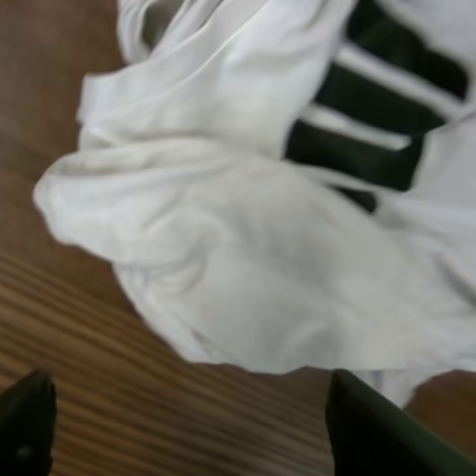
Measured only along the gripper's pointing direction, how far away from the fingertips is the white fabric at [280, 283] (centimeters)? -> 12.6 cm.
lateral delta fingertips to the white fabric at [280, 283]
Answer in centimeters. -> Right: 4.7 cm.
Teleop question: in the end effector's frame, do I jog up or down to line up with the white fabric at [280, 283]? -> Down.
